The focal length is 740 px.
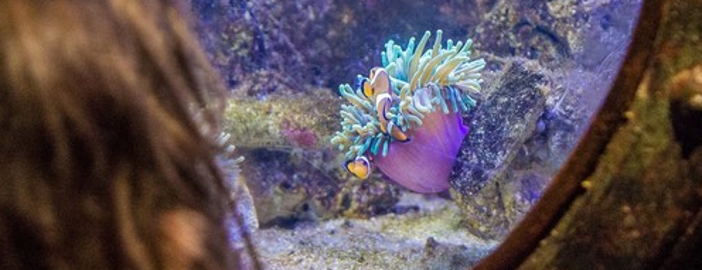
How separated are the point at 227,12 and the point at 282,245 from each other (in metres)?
1.86

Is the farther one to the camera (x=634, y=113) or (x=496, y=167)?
(x=496, y=167)

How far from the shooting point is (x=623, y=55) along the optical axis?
813 mm

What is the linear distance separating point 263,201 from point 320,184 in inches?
13.2

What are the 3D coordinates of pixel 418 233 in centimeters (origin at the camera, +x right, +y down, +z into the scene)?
(36, 53, 399)

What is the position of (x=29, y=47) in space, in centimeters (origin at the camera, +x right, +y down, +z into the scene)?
(-19, -5, 45)

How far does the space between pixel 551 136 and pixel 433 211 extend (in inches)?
56.0

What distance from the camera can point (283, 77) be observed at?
479 centimetres

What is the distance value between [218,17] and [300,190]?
1.37m

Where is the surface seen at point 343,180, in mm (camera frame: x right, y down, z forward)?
(-43, 259, 4245)

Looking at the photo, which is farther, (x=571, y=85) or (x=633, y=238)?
(x=571, y=85)

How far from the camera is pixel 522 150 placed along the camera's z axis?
3.15 meters

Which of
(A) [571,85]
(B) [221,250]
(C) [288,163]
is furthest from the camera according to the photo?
(C) [288,163]

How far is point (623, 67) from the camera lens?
2.63ft

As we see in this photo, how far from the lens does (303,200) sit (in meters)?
4.31

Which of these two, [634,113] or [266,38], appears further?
[266,38]

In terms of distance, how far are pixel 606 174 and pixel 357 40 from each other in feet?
13.9

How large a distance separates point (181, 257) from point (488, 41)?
13.1 feet

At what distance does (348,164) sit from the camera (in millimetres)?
3543

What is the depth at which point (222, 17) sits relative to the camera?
16.1 ft

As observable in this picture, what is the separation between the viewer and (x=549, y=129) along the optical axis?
10.1 ft

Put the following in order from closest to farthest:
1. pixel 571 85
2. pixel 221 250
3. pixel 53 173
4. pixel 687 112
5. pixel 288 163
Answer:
pixel 53 173, pixel 221 250, pixel 687 112, pixel 571 85, pixel 288 163

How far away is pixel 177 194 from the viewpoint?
54 centimetres
